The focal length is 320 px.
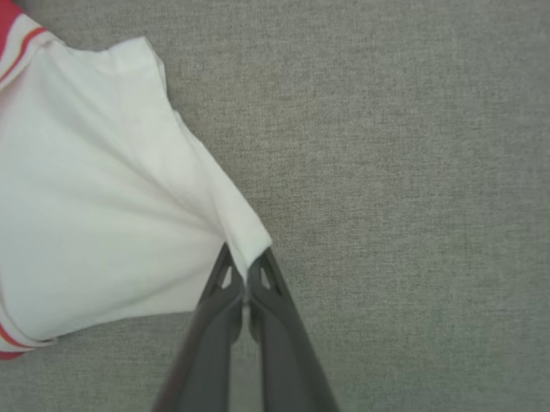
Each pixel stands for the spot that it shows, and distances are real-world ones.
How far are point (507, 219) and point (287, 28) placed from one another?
0.126m

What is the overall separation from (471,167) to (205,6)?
0.448ft

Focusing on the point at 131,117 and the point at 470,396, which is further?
the point at 470,396

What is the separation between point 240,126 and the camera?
0.140 metres

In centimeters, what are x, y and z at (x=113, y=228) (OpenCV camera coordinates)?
(-6.1, 0.9, 11.4)

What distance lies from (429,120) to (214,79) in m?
0.095

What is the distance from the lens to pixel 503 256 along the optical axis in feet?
0.484

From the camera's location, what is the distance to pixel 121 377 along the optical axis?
0.135 metres

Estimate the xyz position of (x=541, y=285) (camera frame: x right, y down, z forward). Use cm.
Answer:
(11.5, 3.5, 14.9)

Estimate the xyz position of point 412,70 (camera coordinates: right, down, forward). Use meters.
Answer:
(0.059, -0.059, 0.148)

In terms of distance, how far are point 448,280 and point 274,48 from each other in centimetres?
12.6

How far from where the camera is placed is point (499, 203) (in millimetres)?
148

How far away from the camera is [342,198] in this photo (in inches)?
5.64

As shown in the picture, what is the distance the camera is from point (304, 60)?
144 millimetres

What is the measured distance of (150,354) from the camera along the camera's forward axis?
13.6cm

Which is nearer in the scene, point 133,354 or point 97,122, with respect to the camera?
point 97,122

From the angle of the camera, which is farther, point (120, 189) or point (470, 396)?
point (470, 396)

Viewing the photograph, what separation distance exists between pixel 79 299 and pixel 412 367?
5.69 inches

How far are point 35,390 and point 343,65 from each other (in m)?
0.205

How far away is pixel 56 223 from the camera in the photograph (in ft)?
0.365

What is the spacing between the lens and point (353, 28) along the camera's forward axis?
5.79 inches
